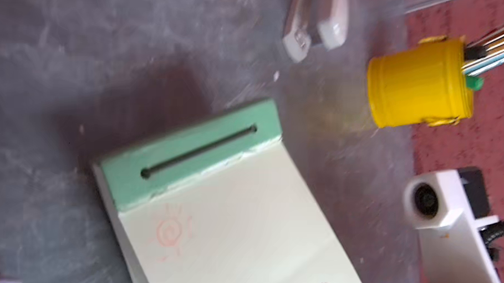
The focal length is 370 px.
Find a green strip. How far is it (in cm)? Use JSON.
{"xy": [154, 166], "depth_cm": 15.4}
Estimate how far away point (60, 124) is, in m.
0.156
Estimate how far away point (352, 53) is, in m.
0.461
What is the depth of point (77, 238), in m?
0.158
